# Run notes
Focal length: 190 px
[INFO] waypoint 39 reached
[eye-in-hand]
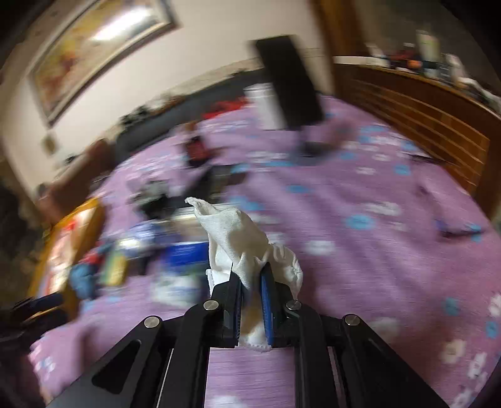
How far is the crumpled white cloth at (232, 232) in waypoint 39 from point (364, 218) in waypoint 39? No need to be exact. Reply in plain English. My estimate is 152 millimeters.
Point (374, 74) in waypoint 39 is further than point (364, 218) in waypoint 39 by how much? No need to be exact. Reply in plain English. by 489 millimeters
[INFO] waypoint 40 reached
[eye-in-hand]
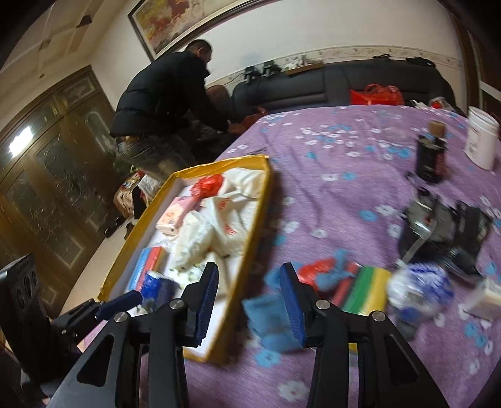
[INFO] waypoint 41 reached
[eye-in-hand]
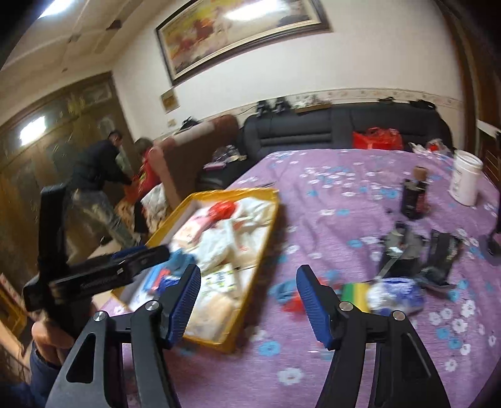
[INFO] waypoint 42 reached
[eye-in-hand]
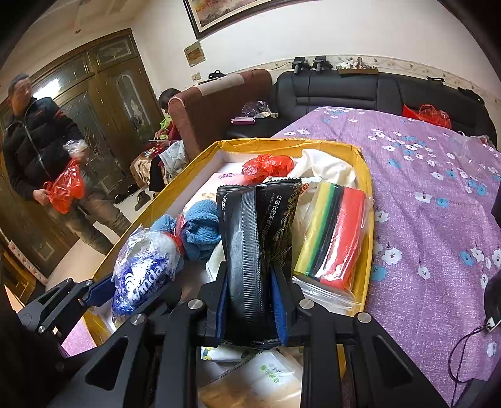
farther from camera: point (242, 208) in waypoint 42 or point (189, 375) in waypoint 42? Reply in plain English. Point (242, 208) in waypoint 42, by depth.
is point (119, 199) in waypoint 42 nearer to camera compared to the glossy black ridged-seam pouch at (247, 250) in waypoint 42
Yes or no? no
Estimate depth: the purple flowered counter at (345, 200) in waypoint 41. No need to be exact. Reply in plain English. About 371 millimeters.
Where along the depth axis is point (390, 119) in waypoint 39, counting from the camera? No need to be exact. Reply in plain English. Depth: 712 millimeters.
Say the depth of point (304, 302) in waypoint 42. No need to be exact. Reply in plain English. I'd say 79 millimeters.
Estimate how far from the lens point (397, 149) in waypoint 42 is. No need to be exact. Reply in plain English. Looks like 263 millimeters.
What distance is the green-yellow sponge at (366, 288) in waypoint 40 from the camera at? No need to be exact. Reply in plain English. Estimated at 140 millimeters.
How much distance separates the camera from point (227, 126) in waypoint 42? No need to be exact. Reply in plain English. That's 1284 millimeters.
